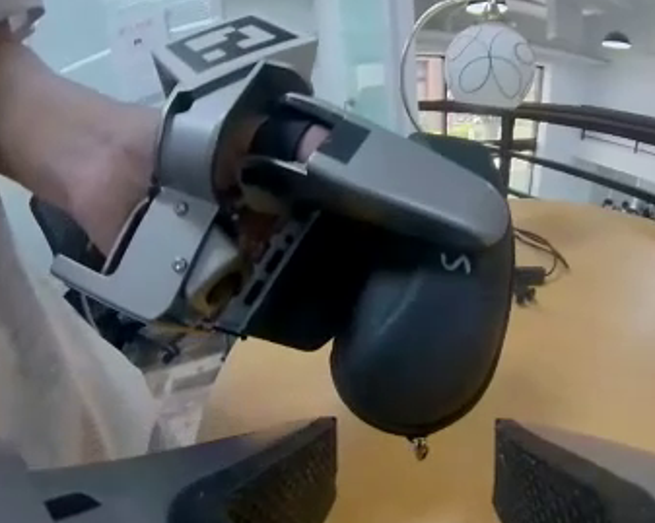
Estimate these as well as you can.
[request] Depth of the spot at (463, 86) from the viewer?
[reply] Its depth is about 34.3cm.
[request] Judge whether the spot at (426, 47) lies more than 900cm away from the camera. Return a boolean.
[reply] False
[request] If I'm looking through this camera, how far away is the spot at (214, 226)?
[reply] 13.4cm.
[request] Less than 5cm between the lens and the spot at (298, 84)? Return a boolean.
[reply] False
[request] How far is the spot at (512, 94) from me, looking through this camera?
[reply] The depth is 31.8cm.
